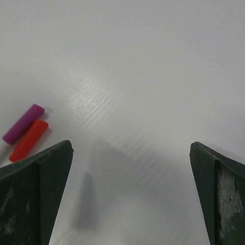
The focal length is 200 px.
<question>Estimate the left/right move needed to align the gripper with the purple cap at <23, 124>. I need it in metres.</question>
<answer>0.100 left</answer>
<question>Along the approach vector, what's the offset from the TCP to the purple cap at <23, 124>, in metres? Digits only.</question>
<answer>0.028</answer>
